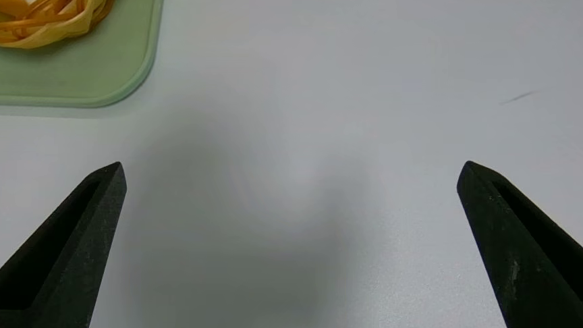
How long would a straight line from the spot at column 505, row 108 to the spot at column 196, row 272 be? [inches] No need to be exact. about 7 inches
How long would a straight line from the spot at column 519, row 58 to the spot at column 318, row 206 be? [inches] No need to be exact. about 5 inches
How long would a straight line from the spot at column 137, row 262 to the spot at column 405, row 189 be? [inches] No need to be exact. about 6 inches
Depth estimate for the spot at column 519, row 58, please. [inches] No need to be exact. about 10 inches
